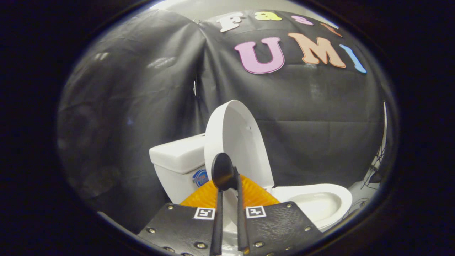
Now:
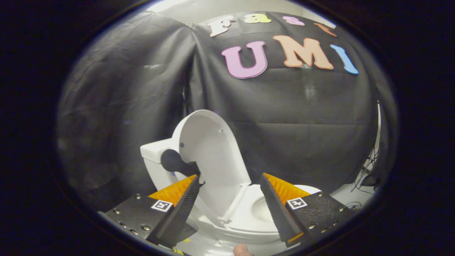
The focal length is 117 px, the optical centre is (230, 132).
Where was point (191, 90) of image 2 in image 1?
[203, 85]
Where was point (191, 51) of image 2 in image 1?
[200, 45]
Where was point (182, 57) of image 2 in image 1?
[192, 51]
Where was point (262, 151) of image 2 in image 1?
[282, 150]
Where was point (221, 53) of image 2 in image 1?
[234, 48]
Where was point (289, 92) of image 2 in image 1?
[308, 89]
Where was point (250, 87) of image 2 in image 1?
[267, 83]
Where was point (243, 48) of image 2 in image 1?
[258, 43]
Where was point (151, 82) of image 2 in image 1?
[160, 75]
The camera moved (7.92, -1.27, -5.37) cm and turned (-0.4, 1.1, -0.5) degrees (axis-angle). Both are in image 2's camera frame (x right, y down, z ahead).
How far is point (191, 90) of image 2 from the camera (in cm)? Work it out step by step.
In image 1: (203, 85)
Lens distortion: too large to triangulate
Depth ≈ 65.5 cm
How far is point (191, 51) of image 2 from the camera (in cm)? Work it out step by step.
In image 1: (200, 45)
Lens distortion: too large to triangulate
Depth ≈ 61.3 cm
